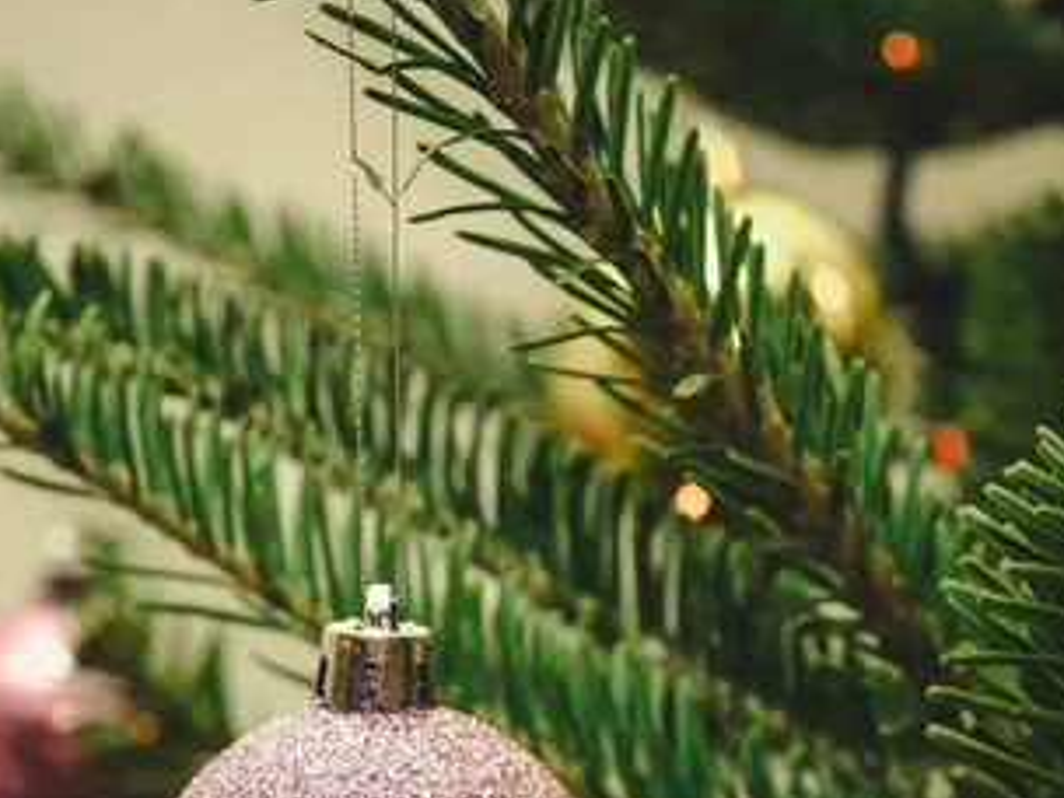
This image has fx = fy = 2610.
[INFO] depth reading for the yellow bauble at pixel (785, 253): 472 millimeters
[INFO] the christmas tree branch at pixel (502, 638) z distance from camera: 355 millimeters
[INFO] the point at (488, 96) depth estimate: 290 millimeters
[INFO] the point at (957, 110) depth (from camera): 485 millimeters
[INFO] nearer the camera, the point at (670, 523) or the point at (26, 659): The point at (670, 523)
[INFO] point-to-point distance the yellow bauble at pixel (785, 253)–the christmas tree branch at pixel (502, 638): 146 millimeters
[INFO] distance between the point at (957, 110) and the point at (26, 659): 228 millimeters
